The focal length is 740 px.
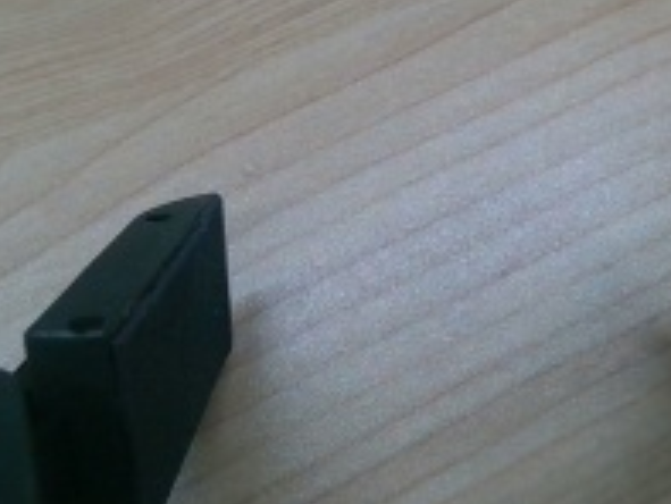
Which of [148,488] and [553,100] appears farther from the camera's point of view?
[553,100]

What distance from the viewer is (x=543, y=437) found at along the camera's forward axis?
0.100 m

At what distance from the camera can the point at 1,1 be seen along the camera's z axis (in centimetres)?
14.2

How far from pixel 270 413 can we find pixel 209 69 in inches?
2.46

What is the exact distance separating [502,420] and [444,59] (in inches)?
2.53

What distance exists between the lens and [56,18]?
0.139 metres

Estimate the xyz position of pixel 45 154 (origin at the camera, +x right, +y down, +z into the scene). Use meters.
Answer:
(-0.048, -0.016, 0.126)

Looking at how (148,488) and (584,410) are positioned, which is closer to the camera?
(148,488)

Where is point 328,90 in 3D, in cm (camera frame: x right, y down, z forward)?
(-0.1, -2.8, 12.8)

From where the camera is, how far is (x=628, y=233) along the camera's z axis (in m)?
0.113

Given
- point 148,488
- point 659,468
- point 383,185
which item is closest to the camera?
point 148,488

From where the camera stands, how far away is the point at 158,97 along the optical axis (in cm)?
13.0

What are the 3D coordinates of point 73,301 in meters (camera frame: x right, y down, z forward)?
(-0.024, 0.004, 0.071)

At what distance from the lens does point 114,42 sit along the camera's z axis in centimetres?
13.6

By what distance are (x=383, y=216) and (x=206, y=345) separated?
41 mm

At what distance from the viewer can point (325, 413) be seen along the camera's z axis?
104mm

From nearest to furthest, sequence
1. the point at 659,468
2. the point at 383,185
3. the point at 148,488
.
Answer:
the point at 148,488 → the point at 659,468 → the point at 383,185

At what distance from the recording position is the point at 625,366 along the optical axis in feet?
0.341

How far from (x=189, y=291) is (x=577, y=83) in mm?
81

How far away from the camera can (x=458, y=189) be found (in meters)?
0.118

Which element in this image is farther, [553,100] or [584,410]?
[553,100]

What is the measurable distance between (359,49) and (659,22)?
5.6 centimetres

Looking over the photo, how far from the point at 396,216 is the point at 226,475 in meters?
0.045
